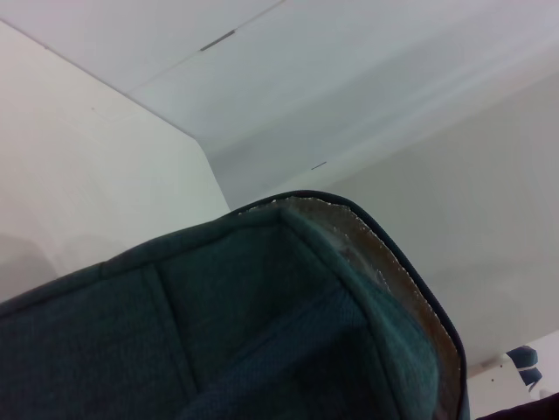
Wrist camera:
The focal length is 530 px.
nearer item, the spot at (203, 109) vs the spot at (479, 235) = the spot at (203, 109)
point-to-point distance the spot at (418, 211)–the spot at (539, 207) = 0.30 m
the spot at (418, 211) distance to camera = 1.41 m
Distance (the spot at (203, 109), the spot at (479, 235)) = 0.95 m
the spot at (430, 165) observed depth = 1.41 m
the spot at (300, 122) depth = 0.90 m
camera-nearest of the spot at (539, 207) and the spot at (131, 89) = the spot at (131, 89)
